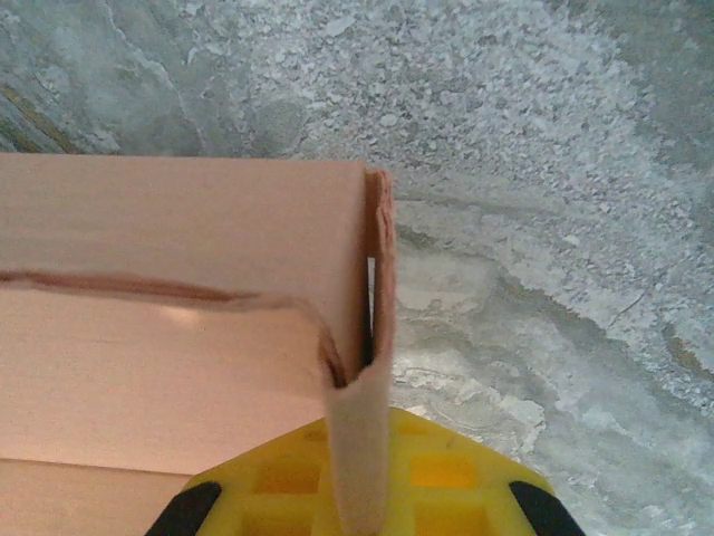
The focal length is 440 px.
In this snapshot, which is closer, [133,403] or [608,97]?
[608,97]

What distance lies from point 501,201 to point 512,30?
0.034 m

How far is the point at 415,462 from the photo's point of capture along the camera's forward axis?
71mm

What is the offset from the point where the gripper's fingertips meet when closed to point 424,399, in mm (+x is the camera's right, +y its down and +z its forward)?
(16, -1, 22)

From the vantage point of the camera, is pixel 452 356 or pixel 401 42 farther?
pixel 452 356

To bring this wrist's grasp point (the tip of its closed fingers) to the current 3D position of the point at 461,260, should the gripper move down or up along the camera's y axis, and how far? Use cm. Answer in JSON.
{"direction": "up", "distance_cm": 3.7}

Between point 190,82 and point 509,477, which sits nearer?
point 509,477

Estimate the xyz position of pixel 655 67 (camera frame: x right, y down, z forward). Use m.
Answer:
(0.058, -0.039, 0.084)

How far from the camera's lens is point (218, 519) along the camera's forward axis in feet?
0.181

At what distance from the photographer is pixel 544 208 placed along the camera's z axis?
9.5cm

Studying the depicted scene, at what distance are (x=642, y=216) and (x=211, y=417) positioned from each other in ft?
0.368

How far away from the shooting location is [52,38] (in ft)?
0.299

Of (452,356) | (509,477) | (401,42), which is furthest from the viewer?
(452,356)

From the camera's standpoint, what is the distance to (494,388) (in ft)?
0.367

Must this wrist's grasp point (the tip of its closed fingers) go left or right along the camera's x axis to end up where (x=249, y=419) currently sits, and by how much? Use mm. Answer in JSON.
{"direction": "left", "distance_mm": 29}

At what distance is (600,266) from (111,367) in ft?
0.386

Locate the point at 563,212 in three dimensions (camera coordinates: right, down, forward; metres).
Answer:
(0.045, -0.012, 0.095)

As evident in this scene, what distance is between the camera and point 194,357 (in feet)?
0.326

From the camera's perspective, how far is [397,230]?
3.91 inches

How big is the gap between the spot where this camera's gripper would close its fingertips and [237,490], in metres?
0.037

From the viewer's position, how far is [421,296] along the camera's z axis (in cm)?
10.5

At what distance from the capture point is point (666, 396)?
0.109 meters

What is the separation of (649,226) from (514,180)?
0.032 meters

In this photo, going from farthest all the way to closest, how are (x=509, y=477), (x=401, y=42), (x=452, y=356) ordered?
(x=452, y=356)
(x=401, y=42)
(x=509, y=477)

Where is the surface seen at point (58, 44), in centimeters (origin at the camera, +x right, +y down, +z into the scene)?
(-6.3, -4.7, 9.1)

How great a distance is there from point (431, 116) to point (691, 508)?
12.9cm
